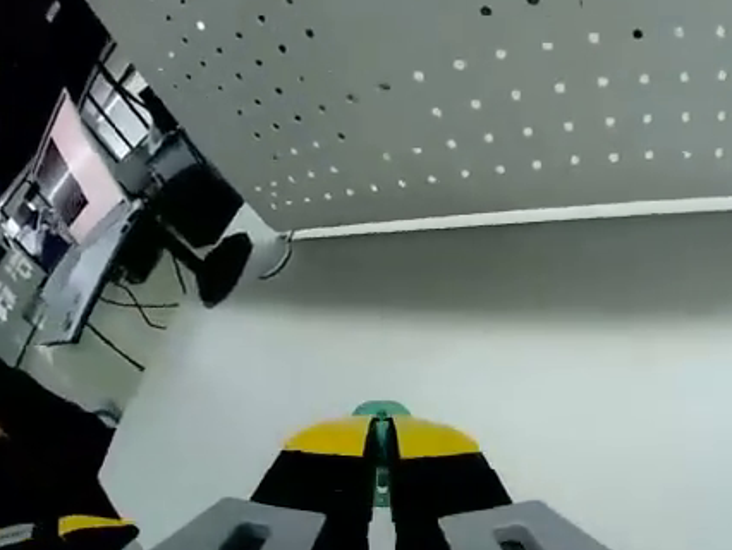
By my estimate, the mounting plate at (528, 31) is 13.9 centimeters from the camera.
The spot at pixel (236, 57) lies at roughly 21.7 centimeters from the camera.
The distance between the lens and the spot at pixel (310, 6) is 16.8 centimeters.
